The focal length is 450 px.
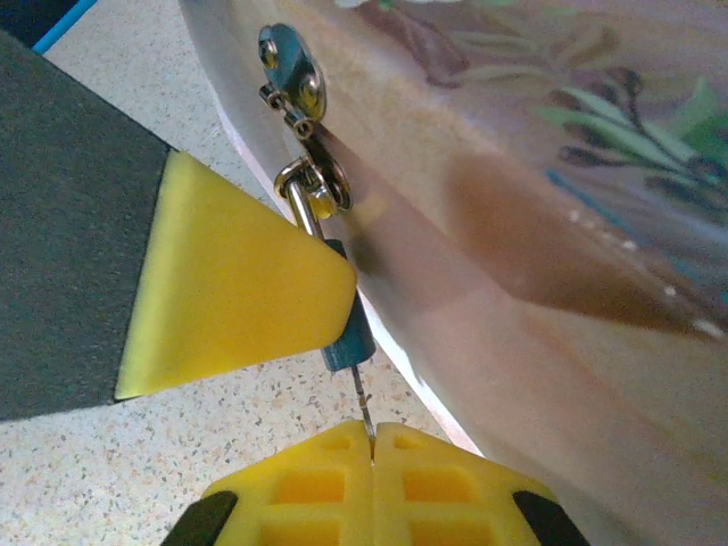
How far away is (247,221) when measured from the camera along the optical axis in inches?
2.64

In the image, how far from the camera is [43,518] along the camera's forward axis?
0.219 m

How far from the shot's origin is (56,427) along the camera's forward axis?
0.242 m

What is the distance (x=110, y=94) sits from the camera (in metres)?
0.386

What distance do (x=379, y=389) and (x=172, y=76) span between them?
1.043 ft

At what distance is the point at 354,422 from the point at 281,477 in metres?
0.021

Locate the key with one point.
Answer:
[364,406]

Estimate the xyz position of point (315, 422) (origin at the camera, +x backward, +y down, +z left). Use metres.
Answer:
(-0.188, 0.061, 0.021)

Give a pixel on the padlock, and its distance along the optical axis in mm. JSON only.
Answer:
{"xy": [349, 332], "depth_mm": 87}

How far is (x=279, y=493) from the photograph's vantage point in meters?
0.070

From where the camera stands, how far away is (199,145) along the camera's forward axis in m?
0.304

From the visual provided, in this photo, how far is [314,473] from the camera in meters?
0.072

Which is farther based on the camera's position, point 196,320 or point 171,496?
point 171,496

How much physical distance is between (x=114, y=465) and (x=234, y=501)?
0.196 meters

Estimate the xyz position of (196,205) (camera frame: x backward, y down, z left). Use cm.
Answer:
(-6.1, -1.0, 2.3)

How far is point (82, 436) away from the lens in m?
0.232

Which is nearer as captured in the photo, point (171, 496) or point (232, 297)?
point (232, 297)

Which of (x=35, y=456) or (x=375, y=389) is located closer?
(x=375, y=389)

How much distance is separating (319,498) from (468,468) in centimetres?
2.5
